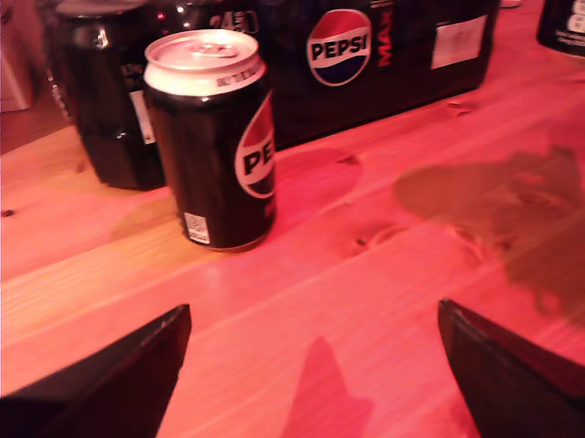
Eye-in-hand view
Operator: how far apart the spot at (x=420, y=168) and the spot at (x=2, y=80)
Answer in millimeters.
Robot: 379
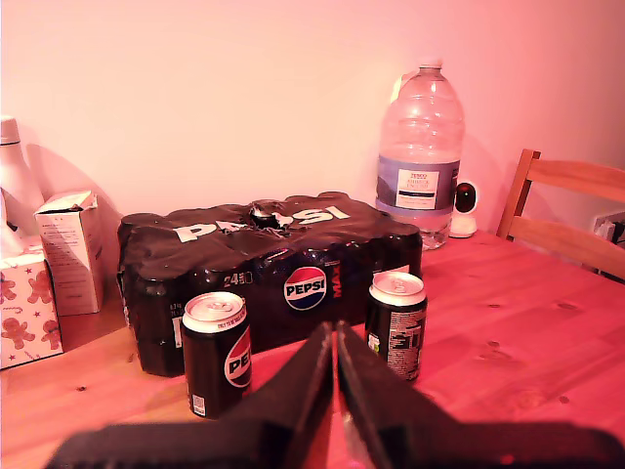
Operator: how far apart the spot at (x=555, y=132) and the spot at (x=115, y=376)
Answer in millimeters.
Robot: 961
